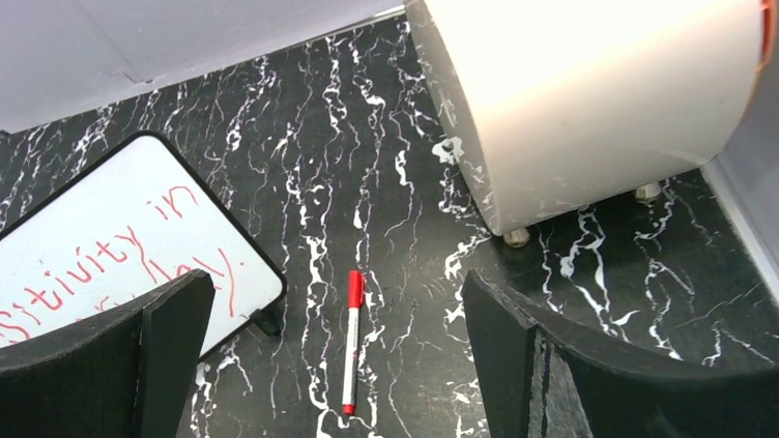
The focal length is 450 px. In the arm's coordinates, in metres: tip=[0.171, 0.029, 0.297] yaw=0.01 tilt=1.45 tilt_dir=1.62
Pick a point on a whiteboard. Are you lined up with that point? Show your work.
Whiteboard: at (134, 227)
Spot straight below the gripper: (457, 419)
Offset right in the image ≈ -0.254 m
Offset up in the image ≈ 0.159 m
Image right, in the arm's axes = (cos(yaw), sin(yaw)) = (cos(0.01), sin(0.01)) = (1.000, 0.010)
Image up, in the arm's axes = (-sin(yaw), cos(yaw)) = (-0.010, 1.000)
Move = offset right * image right + offset up * image up = -0.254 * (1.000, 0.010) + 0.159 * (-0.010, 1.000) = (-0.256, 0.156) m
Target = tip + move = (0.171, 0.029) + (-0.256, 0.156) = (-0.085, 0.185) m
Length of the move = sqrt((-0.256)^2 + 0.156^2) = 0.300 m
Lined up (within 0.02 m)? 0.300 >= 0.02, so no
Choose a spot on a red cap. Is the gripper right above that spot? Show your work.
Red cap: at (356, 280)
Spot straight below the gripper: (457, 419)
Offset right in the image ≈ -0.086 m
Offset up in the image ≈ 0.142 m
Image right, in the arm's axes = (cos(yaw), sin(yaw)) = (cos(0.01), sin(0.01)) = (1.000, 0.010)
Image up, in the arm's axes = (-sin(yaw), cos(yaw)) = (-0.010, 1.000)
Move = offset right * image right + offset up * image up = -0.086 * (1.000, 0.010) + 0.142 * (-0.010, 1.000) = (-0.087, 0.141) m
Target = tip + move = (0.171, 0.029) + (-0.087, 0.141) = (0.084, 0.170) m
Length of the move = sqrt((-0.087)^2 + 0.141^2) = 0.166 m
Lined up (within 0.02 m)? 0.166 >= 0.02, so no
